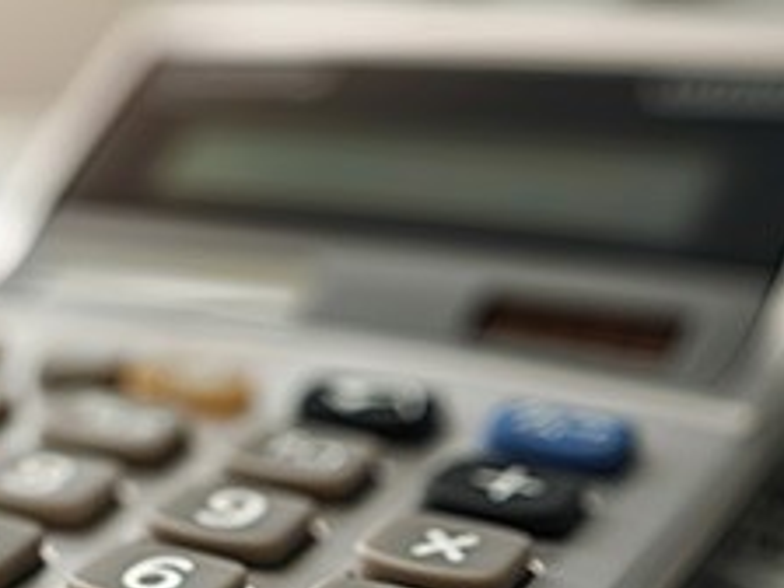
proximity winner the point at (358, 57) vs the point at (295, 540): the point at (295, 540)
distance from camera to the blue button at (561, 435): 27.8 cm
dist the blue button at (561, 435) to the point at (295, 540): 3.4 cm
